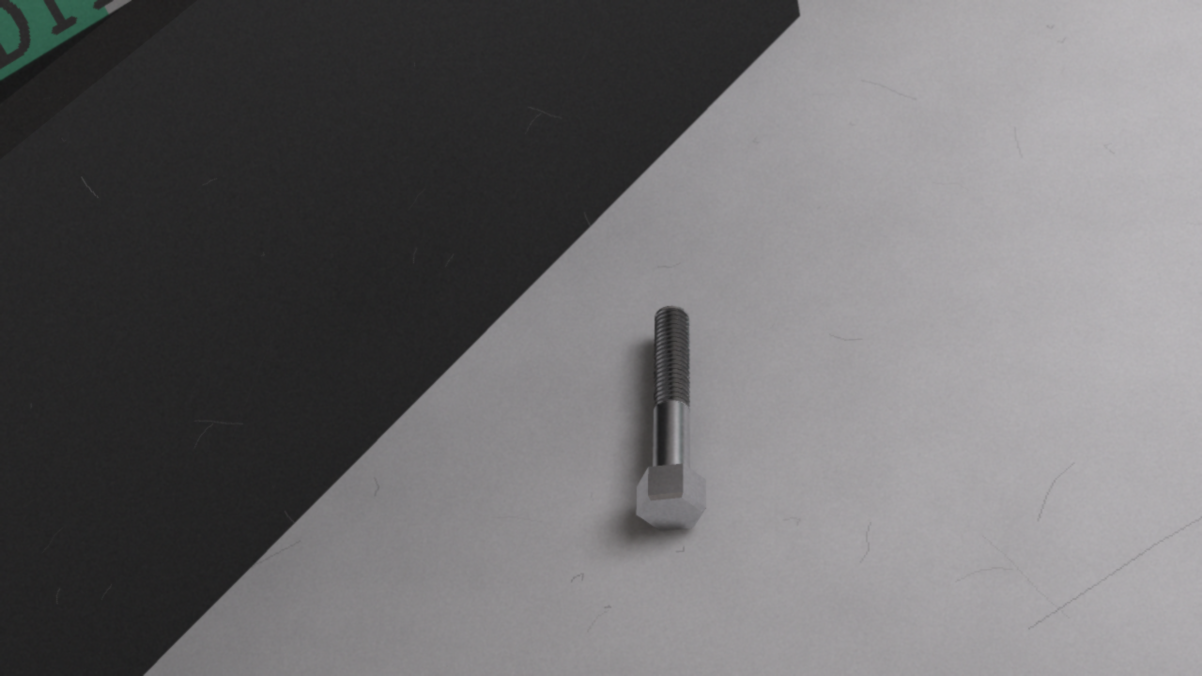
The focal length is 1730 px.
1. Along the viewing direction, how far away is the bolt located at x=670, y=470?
It's about 349 millimeters away.
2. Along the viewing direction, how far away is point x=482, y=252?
It's about 390 millimeters away.
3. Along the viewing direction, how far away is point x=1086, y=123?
It's about 405 millimeters away.
